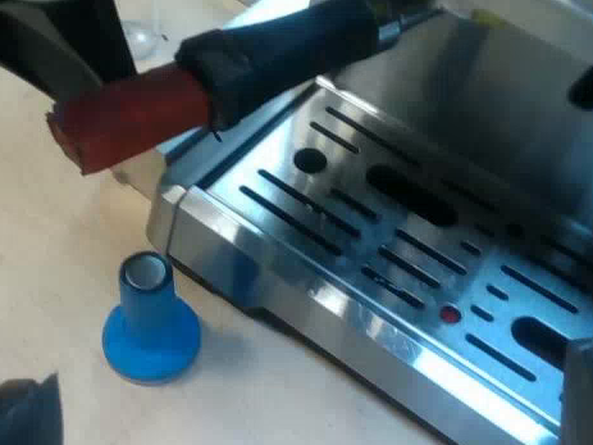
Tell me the distance from the viewpoint to pixel (155,53).
56 centimeters

Estimate depth: pixel (292,18).
29 centimeters

Work out whether pixel (151,40) or pixel (269,294) is the more distant one.
pixel (151,40)

What's the camera-distance offset of pixel (537,195) beyond pixel (553,19)?
19 centimeters

what's the real distance pixel (553,19) to pixel (155,53)
37 centimeters

What depth does the camera see pixel (214,139) at?
44 centimeters

